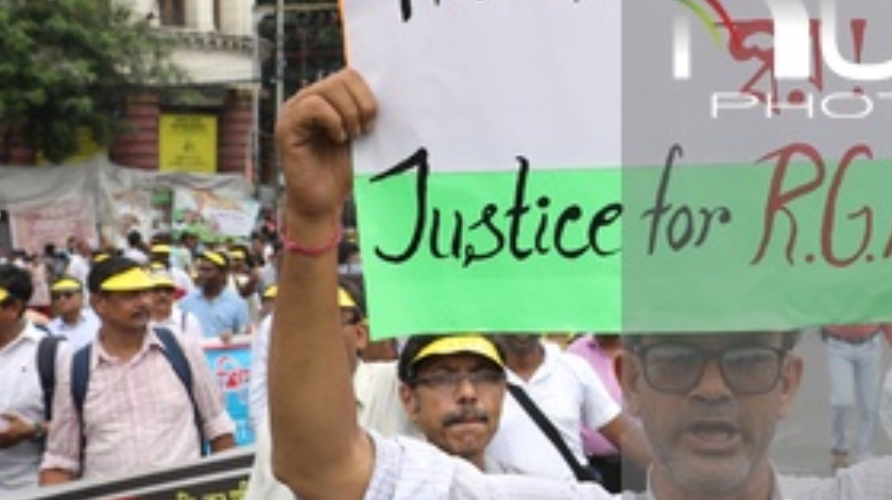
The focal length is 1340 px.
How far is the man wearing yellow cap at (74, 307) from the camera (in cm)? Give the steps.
Edges: (72, 277), (72, 346)
Physical size ≈ 35.0 cm
Size in pixels = 346 - 277 = 69 px
Depth = focal length * physical size / size in pixels = 1340 * 35.0 / 69 = 679.7 cm
